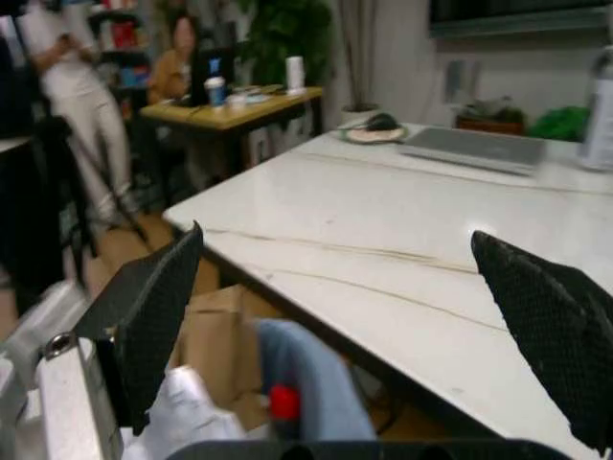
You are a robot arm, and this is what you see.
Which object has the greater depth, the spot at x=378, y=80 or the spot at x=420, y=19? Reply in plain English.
The spot at x=378, y=80, by depth.
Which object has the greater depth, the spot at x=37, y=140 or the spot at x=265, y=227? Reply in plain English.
The spot at x=37, y=140, by depth.
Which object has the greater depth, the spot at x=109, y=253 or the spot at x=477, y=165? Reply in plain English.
The spot at x=109, y=253, by depth.
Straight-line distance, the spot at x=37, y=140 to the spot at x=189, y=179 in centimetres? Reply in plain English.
It comes to 156 cm.
